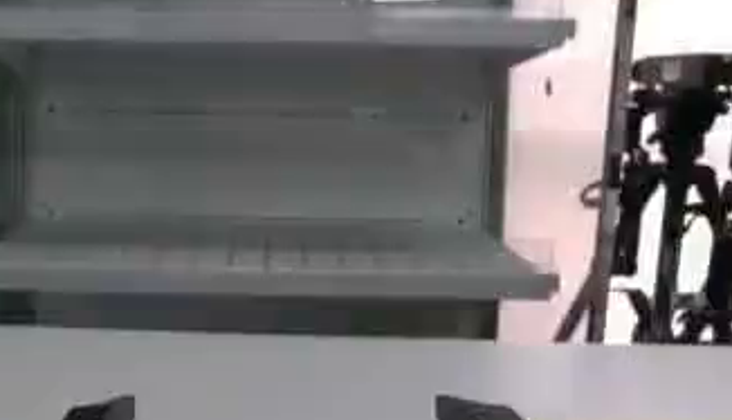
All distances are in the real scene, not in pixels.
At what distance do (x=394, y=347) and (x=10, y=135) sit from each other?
1.014 meters

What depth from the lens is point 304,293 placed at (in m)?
1.073

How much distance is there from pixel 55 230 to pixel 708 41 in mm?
1407

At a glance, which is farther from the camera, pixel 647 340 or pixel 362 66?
pixel 362 66

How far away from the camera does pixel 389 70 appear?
1.413 meters

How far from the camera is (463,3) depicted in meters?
1.460

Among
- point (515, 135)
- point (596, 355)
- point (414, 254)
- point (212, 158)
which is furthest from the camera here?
point (515, 135)

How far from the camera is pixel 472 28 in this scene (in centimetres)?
107.0

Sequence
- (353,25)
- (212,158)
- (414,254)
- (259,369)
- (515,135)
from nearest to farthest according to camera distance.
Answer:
1. (259,369)
2. (353,25)
3. (414,254)
4. (212,158)
5. (515,135)

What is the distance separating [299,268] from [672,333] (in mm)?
614

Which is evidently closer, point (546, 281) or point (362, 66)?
point (546, 281)

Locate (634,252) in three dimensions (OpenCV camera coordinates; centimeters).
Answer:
(46.4, 7.7, 139.7)

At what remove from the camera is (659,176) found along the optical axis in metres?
1.306

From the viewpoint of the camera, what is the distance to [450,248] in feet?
4.163

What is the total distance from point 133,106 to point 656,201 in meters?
0.957

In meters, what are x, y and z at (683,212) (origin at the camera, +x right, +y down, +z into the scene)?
(0.490, 0.005, 1.257)

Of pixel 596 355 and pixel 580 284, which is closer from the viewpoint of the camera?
pixel 596 355

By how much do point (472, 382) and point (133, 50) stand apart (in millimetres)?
1038

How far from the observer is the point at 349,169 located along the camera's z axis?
4.673 feet

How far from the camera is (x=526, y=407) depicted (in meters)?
0.491

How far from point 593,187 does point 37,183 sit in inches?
41.85

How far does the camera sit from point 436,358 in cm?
57.8

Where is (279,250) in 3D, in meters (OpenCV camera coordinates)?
(-0.142, 0.066, 1.191)
